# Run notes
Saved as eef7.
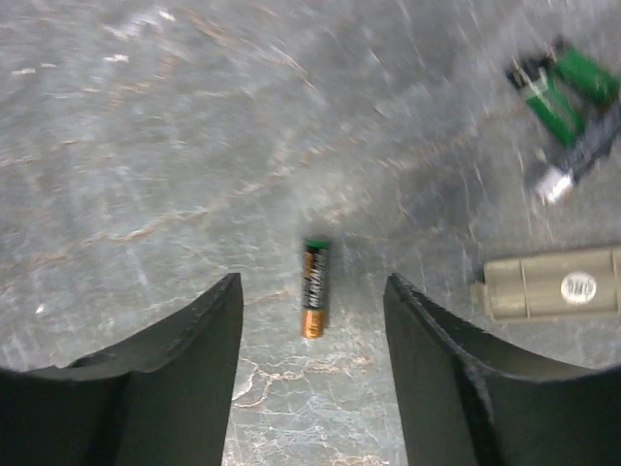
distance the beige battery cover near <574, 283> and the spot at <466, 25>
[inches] 4.0 inches
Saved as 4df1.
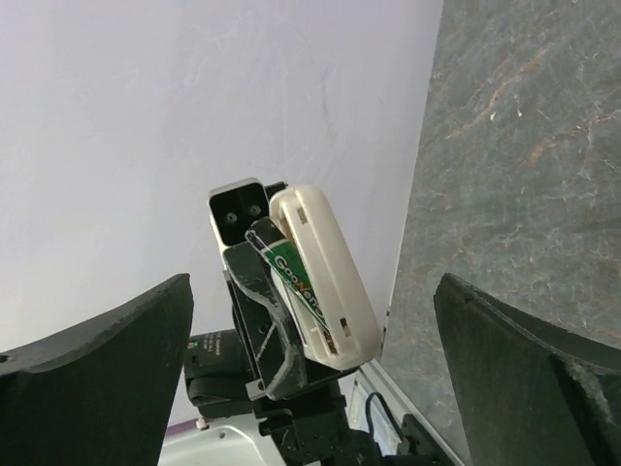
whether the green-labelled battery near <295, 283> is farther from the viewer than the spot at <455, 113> No
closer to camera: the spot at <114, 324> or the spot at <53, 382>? The spot at <53, 382>
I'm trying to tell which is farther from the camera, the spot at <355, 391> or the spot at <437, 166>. The spot at <355, 391>
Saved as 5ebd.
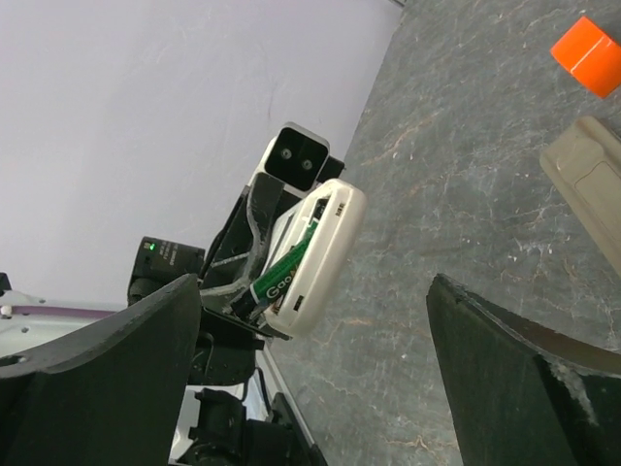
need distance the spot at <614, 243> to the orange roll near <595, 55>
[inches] 5.6 inches
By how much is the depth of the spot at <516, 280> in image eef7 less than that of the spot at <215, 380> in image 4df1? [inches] 6.7 inches
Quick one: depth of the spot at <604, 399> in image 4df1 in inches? 2.4 inches
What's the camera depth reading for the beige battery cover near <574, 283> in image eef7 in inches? 5.8 inches
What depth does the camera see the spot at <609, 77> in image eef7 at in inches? 5.1 inches
